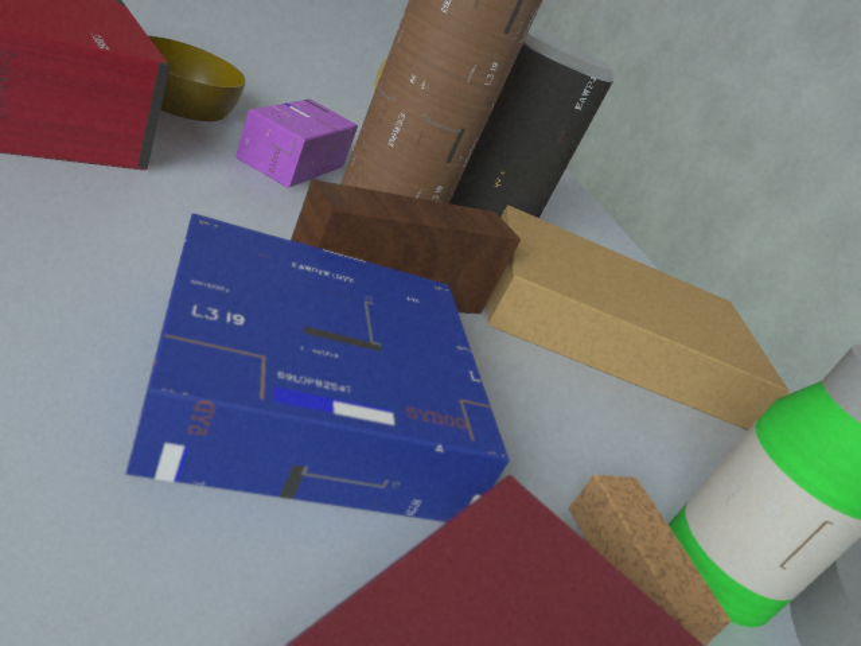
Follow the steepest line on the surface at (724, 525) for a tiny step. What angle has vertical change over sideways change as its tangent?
90 degrees
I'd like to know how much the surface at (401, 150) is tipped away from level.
90 degrees
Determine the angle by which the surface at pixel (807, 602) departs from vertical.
0 degrees
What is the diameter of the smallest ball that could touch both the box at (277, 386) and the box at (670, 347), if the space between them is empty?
5 centimeters
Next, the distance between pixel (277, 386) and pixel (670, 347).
21 centimeters
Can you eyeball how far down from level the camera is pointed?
29 degrees
